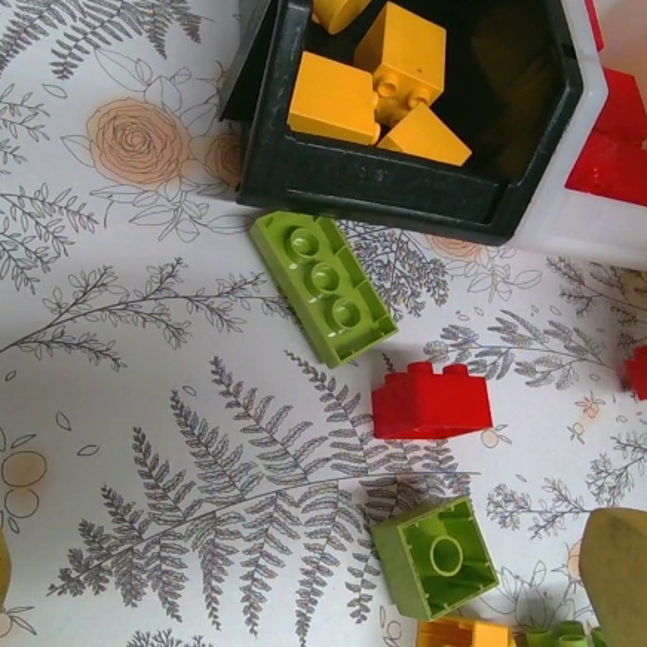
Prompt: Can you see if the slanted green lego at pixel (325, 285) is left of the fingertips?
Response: no

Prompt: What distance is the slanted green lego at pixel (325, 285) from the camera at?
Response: 22.9 centimeters

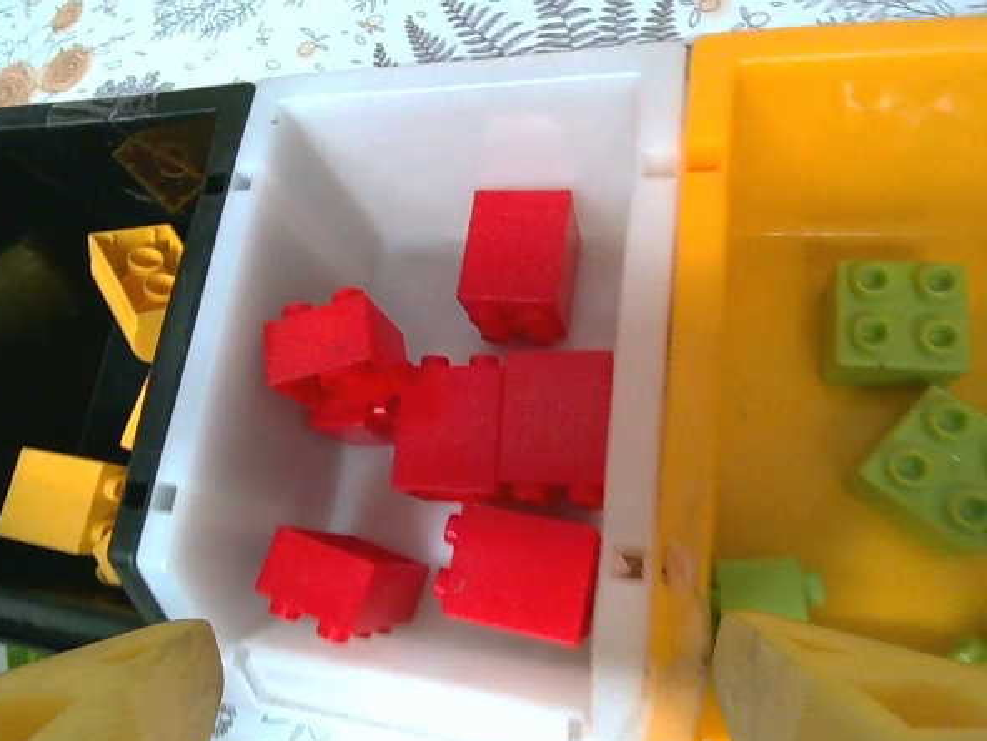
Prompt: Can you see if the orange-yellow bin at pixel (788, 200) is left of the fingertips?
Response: no

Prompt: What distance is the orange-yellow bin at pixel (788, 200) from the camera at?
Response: 19.0 centimeters

